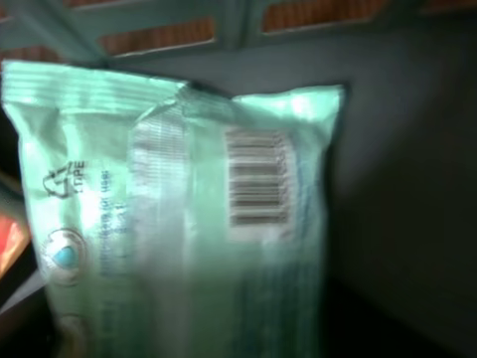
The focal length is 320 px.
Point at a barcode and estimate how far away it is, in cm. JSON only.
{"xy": [261, 163], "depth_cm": 7.2}
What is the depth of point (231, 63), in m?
0.09
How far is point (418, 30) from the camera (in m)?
0.09
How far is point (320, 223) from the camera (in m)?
0.08
